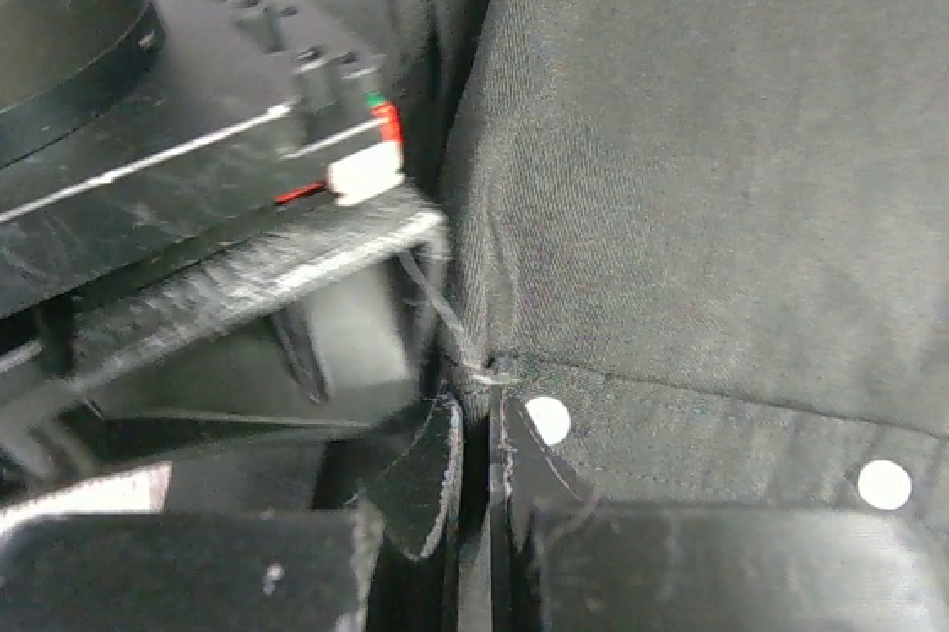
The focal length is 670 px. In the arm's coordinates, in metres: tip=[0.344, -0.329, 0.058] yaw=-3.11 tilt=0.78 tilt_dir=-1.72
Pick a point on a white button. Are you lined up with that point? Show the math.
White button: at (885, 485)
Spot straight below the gripper: (477, 395)
Gap right in the image ≈ 0.130 m
Gap up in the image ≈ -0.038 m
Image right, in the arm's axes = (cos(yaw), sin(yaw)) = (cos(-3.11), sin(-3.11)) = (-1.000, -0.032)
Image up, in the arm's axes = (-sin(yaw), cos(yaw)) = (0.032, -1.000)
Move = gap right × image right + gap up × image up = 0.130 × (-1.000, -0.032) + (-0.038) × (0.032, -1.000) = (-0.131, 0.034) m
Target = tip + move = (0.344, -0.329) + (-0.131, 0.034) = (0.213, -0.295) m
Distance to move = √((-0.131)² + 0.034²) = 0.135 m
Lined up (within 0.02 m)? 0.135 ≥ 0.02, so no
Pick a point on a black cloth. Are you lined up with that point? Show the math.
Black cloth: at (738, 186)
Spot straight below the gripper: (477, 395)
Gap right in the image ≈ 0.081 m
Gap up in the image ≈ 0.052 m
Image right, in the arm's axes = (cos(yaw), sin(yaw)) = (cos(-3.11), sin(-3.11)) = (-1.000, -0.032)
Image up, in the arm's axes = (-sin(yaw), cos(yaw)) = (0.032, -1.000)
Move = gap right × image right + gap up × image up = 0.081 × (-1.000, -0.032) + 0.052 × (0.032, -1.000) = (-0.079, -0.055) m
Target = tip + move = (0.344, -0.329) + (-0.079, -0.055) = (0.265, -0.384) m
Distance to move = √((-0.079)² + (-0.055)²) = 0.096 m
Lined up (within 0.02 m)? 0.096 ≥ 0.02, so no
